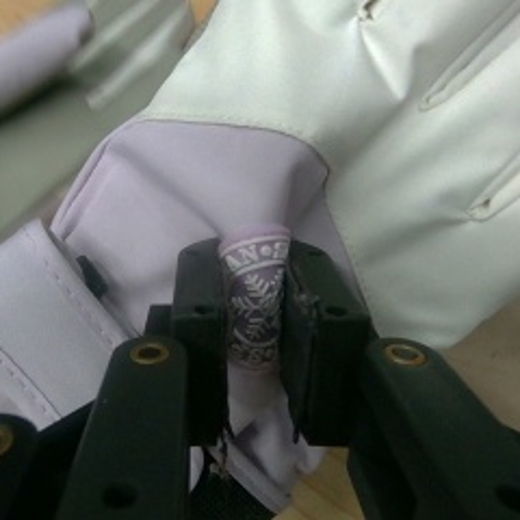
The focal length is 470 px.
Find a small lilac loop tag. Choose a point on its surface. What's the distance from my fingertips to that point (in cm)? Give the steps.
Where the fingertips would meet: pixel (240, 287), depth ≈ 11.2 cm
Small lilac loop tag: pixel (252, 248), depth ≈ 9.9 cm
Forward = object depth - fingertip depth = 9.9 - 11.2 = -1.3 cm
Right of the fingertips ≈ 0.1 cm
Down from the fingertips ≈ -0.9 cm
Straight-line distance = sqrt(forward^2 + right^2 + down^2) = sqrt((-1.3)^2 + 0.1^2 + (-0.9)^2) = 1.6 cm
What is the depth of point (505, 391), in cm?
17.1
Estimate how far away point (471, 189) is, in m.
0.125
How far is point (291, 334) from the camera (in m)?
0.088
